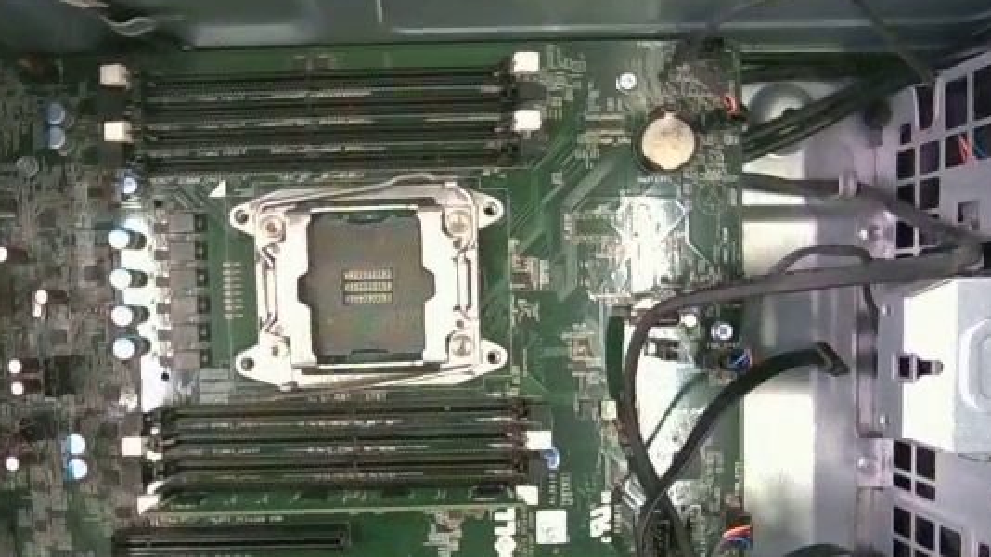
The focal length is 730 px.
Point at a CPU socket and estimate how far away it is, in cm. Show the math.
Position in the image: (362, 268)
Opposite edges: (257, 286), (478, 279)
Apparent size = √((478 − 257)² + (286 − 279)²) = 221 px
Real size ≈ 8.3 cm
Depth = focal length × real size / apparent size = 730 × 8.3 / 221 = 27.4 cm
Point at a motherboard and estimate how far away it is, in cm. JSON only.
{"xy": [264, 314], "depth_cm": 27.7}
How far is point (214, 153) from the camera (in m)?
0.277
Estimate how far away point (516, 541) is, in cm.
28.4
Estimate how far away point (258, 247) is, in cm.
27.6
